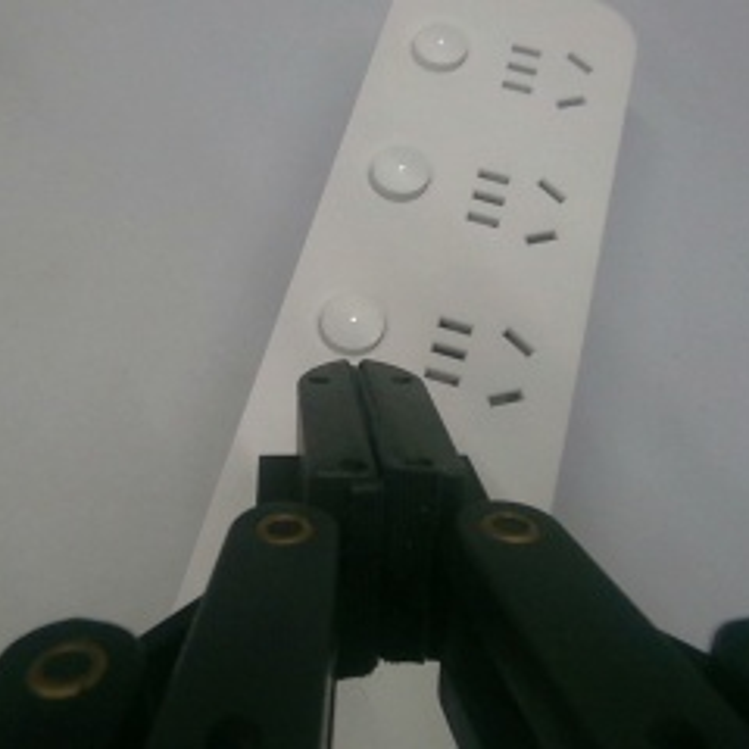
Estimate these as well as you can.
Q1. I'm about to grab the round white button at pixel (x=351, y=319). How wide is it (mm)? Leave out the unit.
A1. 15

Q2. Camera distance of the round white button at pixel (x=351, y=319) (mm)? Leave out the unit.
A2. 151

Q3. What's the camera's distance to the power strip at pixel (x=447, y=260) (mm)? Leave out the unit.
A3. 158

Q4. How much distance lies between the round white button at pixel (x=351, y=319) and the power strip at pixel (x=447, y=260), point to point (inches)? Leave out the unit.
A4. 1.1

